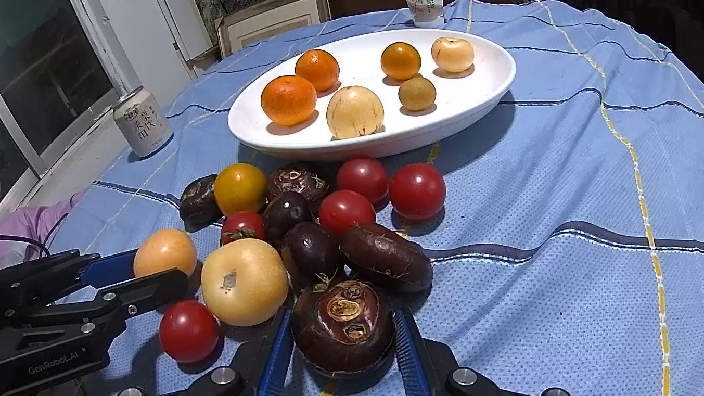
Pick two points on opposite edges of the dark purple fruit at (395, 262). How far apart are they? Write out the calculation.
Real span ≈ 4.1 cm
Endpoints: (342, 237), (431, 280)
Span in pixels = √((431 − 342)² + (280 − 237)²) = 99 px
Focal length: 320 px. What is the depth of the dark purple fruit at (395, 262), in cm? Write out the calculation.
Distance from the camera = focal length × real span / span in pixels = 320 × 4.1 / 99 = 13.3 cm
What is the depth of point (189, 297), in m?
0.176
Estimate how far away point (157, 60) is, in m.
1.162
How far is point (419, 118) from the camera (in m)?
0.225
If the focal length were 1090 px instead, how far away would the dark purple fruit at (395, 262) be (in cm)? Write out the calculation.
Distance from the camera = focal length × real span / span in pixels = 1090 × 4.1 / 99 = 45.1 cm
